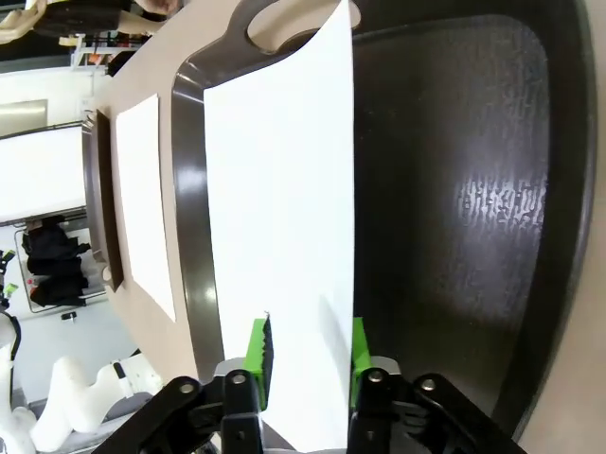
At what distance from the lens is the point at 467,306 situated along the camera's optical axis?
13.4 cm

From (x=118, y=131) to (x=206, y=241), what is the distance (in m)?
0.38

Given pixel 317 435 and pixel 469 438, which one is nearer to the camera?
pixel 469 438

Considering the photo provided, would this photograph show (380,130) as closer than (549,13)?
No

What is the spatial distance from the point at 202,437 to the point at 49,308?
4771 mm

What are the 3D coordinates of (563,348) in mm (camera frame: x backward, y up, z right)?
(-88, -38, 90)

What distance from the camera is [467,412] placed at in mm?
78

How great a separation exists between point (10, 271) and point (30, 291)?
374 mm

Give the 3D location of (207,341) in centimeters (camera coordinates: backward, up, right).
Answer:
(-31.9, -10.4, -9.5)

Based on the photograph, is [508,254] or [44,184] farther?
[44,184]

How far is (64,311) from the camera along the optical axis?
3.59 m

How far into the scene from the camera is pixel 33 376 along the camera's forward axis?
327.0cm

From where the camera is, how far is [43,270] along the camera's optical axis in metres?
3.21

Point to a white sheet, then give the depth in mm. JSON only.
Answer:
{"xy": [285, 189], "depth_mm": 190}

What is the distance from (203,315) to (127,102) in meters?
0.38

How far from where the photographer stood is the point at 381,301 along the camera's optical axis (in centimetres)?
16.8

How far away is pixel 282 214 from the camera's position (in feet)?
0.65

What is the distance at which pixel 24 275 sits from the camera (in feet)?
10.46
